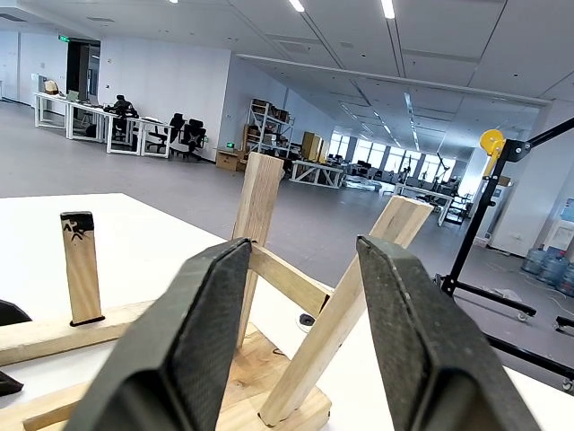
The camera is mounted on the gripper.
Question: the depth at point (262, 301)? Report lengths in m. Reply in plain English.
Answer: It's roughly 0.443 m from the lens.

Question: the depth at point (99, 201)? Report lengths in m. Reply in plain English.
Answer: 0.705 m or so.

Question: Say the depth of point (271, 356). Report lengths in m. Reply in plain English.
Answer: 0.307 m from the camera.

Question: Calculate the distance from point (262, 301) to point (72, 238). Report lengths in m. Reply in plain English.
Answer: Estimated: 0.265 m.

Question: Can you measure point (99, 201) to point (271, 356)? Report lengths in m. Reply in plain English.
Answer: It's about 0.660 m.

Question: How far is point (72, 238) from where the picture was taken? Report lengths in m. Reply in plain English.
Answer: I'd estimate 0.263 m.

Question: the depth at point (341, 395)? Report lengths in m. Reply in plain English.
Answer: Maybe 0.302 m.

